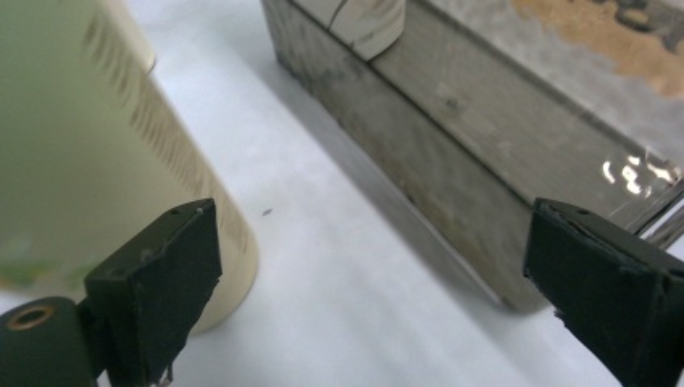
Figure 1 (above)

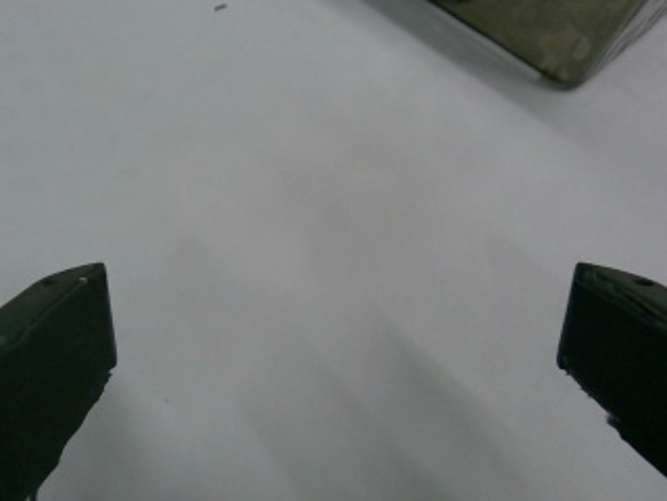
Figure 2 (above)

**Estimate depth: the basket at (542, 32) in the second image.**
18.1 cm or so.

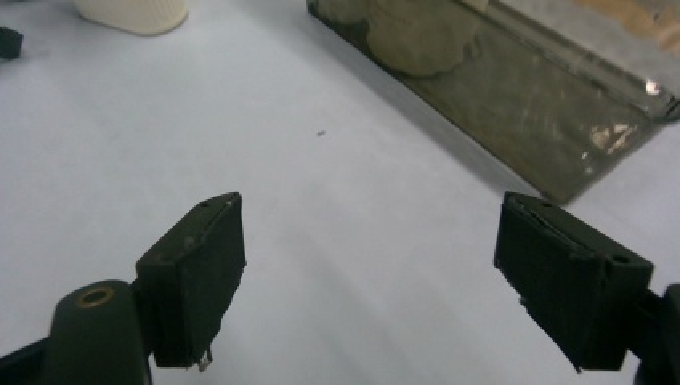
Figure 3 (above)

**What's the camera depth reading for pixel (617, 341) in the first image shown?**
About 6.5 cm.

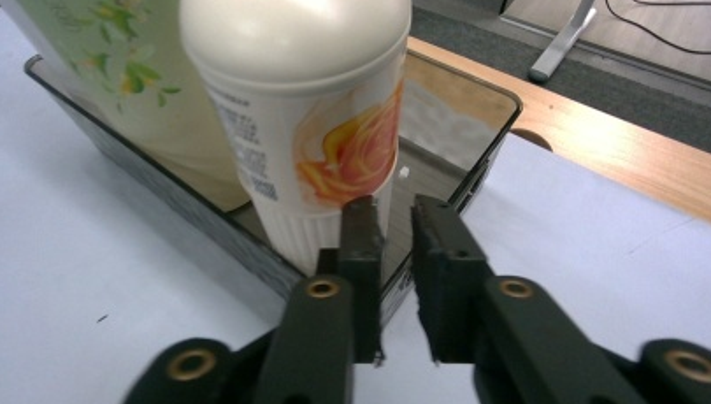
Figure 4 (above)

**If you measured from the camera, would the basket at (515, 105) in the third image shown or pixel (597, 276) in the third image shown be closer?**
Should be pixel (597, 276) in the third image shown.

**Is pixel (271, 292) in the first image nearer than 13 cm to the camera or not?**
No

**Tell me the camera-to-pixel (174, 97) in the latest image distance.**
Looks like 17.4 cm.

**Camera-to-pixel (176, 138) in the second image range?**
It's about 16.5 cm away.

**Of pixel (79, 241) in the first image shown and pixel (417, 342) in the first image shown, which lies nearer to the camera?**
It looks like pixel (79, 241) in the first image shown is nearer.

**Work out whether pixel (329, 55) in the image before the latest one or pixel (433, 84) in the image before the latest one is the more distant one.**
Pixel (329, 55) in the image before the latest one is further away.

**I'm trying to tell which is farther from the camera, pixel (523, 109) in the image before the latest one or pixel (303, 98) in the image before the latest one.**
My answer is pixel (303, 98) in the image before the latest one.

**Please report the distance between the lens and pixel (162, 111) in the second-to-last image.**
Maybe 24.3 cm.

